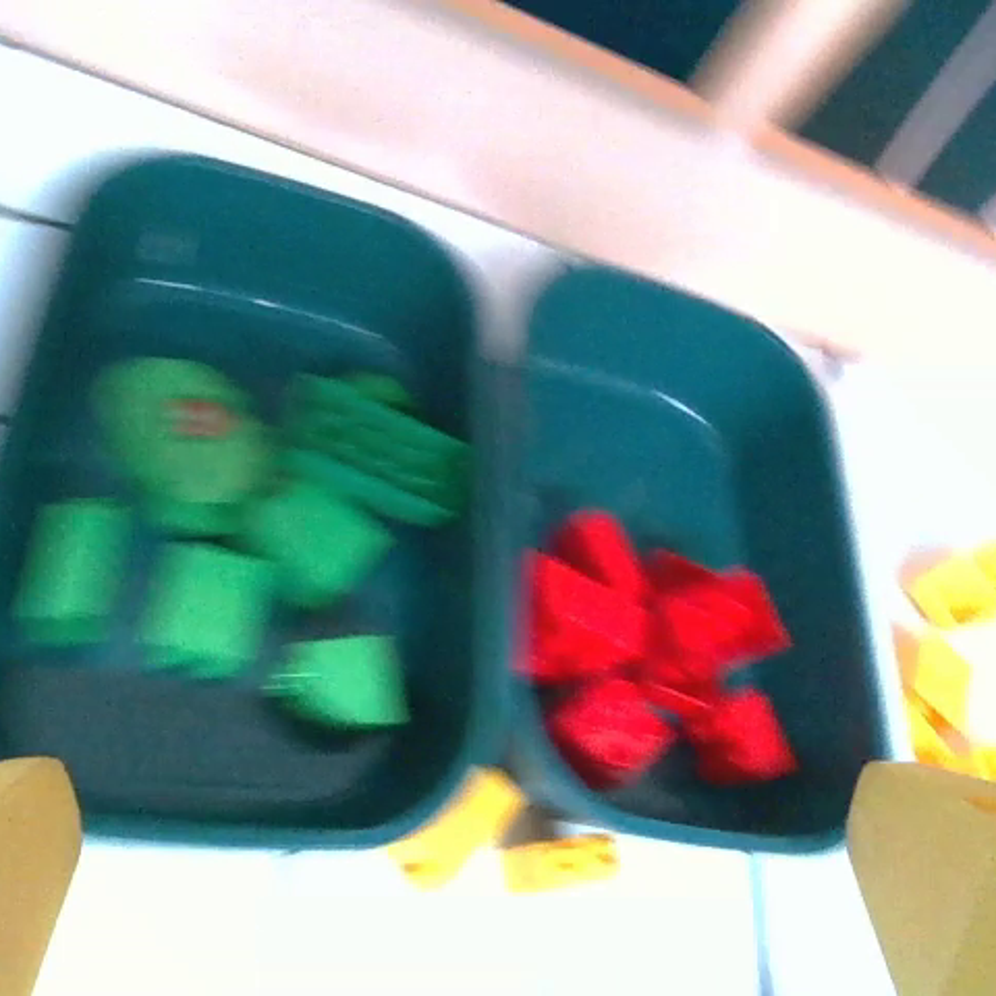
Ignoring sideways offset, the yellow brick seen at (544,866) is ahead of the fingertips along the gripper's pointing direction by 12.1 centimeters.
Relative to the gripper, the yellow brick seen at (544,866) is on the right.
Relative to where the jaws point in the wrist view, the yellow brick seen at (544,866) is 15.6 centimeters down.
